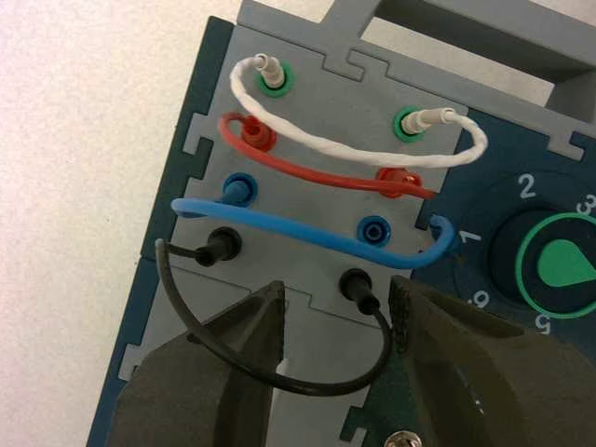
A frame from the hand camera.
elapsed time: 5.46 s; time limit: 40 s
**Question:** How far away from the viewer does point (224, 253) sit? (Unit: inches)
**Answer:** Its depth is about 6 inches.

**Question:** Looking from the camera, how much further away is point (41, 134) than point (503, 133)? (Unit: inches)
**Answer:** Looks like 3 inches.

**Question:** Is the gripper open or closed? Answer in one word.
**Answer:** Open

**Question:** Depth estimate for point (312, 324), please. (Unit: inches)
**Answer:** Roughly 7 inches.

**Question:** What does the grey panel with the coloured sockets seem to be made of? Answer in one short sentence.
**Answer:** It seems to be made of plastic.

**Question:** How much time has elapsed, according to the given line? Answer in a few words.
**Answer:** 5.46 seconds

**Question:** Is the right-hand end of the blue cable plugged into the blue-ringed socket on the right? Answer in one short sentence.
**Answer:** No, that end is unplugged and the socket is empty.

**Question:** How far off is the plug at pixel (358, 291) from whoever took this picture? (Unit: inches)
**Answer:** I'd estimate 6 inches.

